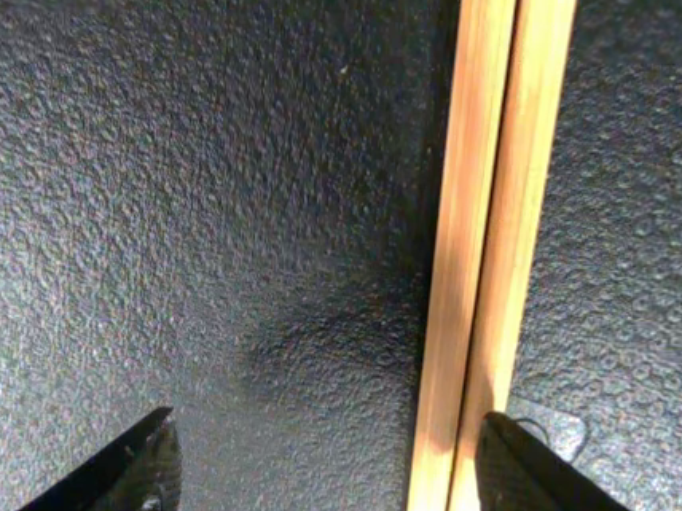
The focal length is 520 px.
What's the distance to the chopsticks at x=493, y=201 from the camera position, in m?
0.09 meters
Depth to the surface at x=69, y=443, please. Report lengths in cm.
11 centimeters
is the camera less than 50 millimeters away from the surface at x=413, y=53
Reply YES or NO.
NO
